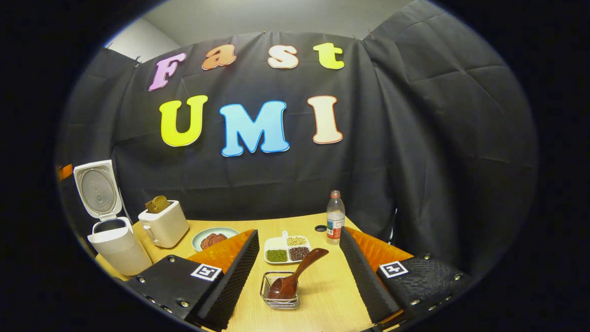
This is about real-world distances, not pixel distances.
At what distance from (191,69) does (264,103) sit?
0.60 metres

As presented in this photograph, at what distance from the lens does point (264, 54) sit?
0.77 meters

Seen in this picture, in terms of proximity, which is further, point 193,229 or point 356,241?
point 193,229

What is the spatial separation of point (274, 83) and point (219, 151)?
20.34 inches

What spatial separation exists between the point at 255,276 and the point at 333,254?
0.828 feet

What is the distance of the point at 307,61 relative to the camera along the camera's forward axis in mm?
797

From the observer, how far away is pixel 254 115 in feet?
2.58

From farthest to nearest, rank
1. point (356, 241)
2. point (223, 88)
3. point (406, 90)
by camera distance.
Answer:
point (223, 88) → point (406, 90) → point (356, 241)

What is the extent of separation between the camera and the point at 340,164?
83.6cm

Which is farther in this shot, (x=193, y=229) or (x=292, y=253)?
(x=193, y=229)

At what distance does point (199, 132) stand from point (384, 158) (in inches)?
39.18

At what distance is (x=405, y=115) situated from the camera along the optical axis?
0.64 m

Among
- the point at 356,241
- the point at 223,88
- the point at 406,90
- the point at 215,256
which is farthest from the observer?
the point at 223,88

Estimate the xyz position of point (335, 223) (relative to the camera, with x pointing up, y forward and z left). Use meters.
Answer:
(-0.204, 0.468, -0.127)

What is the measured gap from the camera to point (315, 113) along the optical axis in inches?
32.07

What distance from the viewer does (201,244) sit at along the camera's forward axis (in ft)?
1.57

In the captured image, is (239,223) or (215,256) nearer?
(215,256)

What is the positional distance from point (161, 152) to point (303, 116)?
86.7 centimetres

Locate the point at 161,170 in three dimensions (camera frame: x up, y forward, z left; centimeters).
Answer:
(-3.5, 73.4, 81.0)

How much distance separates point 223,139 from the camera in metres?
0.78

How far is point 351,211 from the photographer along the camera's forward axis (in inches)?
32.26

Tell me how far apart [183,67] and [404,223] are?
5.383ft

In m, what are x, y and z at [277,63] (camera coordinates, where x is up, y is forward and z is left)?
(0.689, 0.778, 0.109)
